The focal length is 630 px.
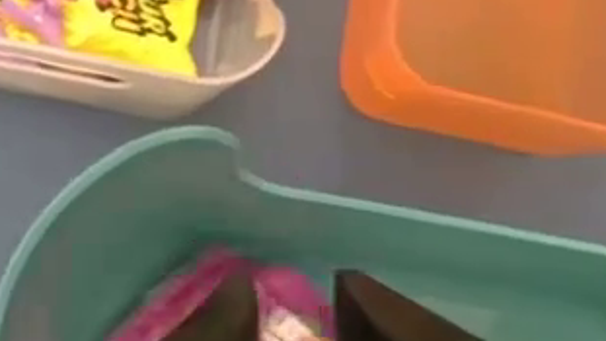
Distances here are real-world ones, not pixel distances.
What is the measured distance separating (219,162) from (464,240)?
0.096m

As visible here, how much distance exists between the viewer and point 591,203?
1.033 feet

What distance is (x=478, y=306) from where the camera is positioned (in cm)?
28.6

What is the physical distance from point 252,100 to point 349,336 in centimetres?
18.5

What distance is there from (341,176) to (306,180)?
0.053 feet

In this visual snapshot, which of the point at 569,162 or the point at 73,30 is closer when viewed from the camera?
the point at 73,30

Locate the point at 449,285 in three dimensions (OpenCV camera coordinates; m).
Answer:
(0.063, 0.050, 0.282)

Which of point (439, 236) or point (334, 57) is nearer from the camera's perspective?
point (439, 236)

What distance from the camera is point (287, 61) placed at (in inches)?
10.82

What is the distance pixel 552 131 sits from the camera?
24.3cm

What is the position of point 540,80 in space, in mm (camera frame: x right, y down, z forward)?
(110, -42, 310)

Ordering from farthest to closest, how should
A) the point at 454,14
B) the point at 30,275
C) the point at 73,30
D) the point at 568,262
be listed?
the point at 454,14 → the point at 568,262 → the point at 73,30 → the point at 30,275

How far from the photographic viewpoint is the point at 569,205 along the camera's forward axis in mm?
311

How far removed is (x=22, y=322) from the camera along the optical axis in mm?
124

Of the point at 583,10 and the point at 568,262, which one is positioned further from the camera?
the point at 583,10

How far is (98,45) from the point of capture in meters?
0.214

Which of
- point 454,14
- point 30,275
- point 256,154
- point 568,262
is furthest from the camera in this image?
point 454,14

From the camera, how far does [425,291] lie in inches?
10.95

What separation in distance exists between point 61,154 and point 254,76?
8.6 cm

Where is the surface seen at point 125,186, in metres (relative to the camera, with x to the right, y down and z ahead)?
(-0.042, 0.004, 0.144)

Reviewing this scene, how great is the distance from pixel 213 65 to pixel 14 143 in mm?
84

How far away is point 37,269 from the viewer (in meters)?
0.125

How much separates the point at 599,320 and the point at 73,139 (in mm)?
247
